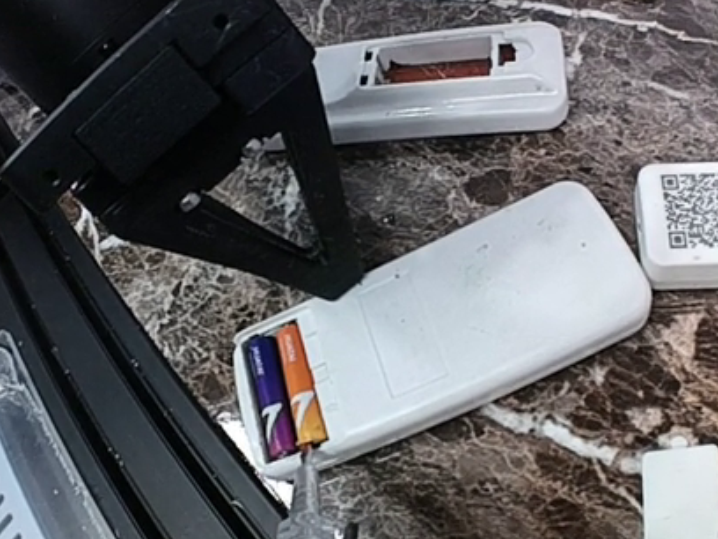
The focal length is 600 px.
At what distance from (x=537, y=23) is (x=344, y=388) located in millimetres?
156

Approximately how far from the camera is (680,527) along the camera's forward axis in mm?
142

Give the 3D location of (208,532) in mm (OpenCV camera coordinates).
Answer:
(-50, 90, 187)

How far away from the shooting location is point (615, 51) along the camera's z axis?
22.0cm

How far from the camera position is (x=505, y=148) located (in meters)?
0.22

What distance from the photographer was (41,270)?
27.2cm

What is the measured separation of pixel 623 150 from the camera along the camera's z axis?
0.20 meters

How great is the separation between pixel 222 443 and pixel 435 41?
171mm

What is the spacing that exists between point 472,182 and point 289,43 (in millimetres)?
115

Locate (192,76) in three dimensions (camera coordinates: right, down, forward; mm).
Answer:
(-31, -36, 106)

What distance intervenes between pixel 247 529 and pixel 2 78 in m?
0.39

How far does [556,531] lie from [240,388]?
0.354ft

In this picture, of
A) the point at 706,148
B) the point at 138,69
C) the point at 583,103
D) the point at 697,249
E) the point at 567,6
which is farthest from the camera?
the point at 567,6

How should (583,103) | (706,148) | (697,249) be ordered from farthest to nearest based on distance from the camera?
1. (583,103)
2. (706,148)
3. (697,249)

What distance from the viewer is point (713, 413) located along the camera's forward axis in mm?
154

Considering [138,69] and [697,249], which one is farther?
[697,249]

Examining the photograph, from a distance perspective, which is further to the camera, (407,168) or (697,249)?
(407,168)

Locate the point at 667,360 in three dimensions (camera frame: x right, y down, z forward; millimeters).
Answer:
(94, 27, 166)

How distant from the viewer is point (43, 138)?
0.10 m

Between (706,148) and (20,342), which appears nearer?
(706,148)

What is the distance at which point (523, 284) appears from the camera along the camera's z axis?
172 mm

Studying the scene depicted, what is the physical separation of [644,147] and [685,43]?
0.06 metres

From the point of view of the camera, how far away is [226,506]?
0.628 ft
